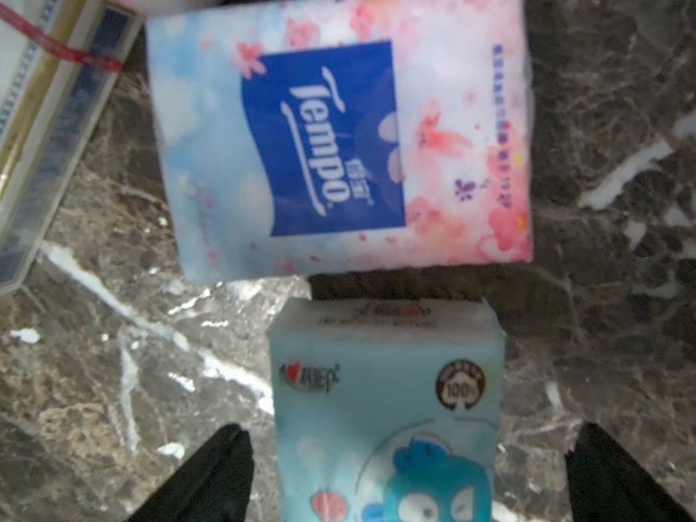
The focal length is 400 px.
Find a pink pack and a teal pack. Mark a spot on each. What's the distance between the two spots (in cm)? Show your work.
Pink pack: pixel (339, 122), depth ≈ 7.6 cm
Teal pack: pixel (382, 370), depth ≈ 8.5 cm
Gap across the image ≈ 4.8 cm
Depth gap = 8.5 - 7.6 = 0.9 cm
Total distance = √(gap across the image² + depth gap²) = √(4.8² + 0.9²) = 4.9 cm
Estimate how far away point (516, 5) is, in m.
0.07
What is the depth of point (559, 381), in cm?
11.5
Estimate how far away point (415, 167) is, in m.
0.08
